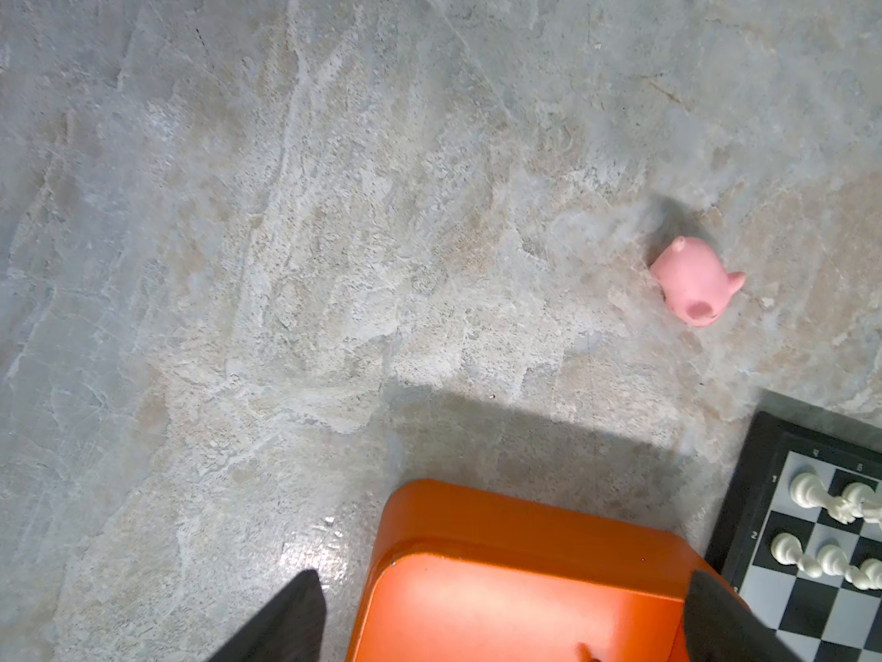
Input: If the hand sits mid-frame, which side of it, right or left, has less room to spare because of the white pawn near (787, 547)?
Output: right
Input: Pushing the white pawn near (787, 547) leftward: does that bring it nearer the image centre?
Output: yes
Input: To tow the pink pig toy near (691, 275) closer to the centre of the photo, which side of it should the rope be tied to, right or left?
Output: left
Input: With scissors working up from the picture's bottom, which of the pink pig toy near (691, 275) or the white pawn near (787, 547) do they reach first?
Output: the white pawn
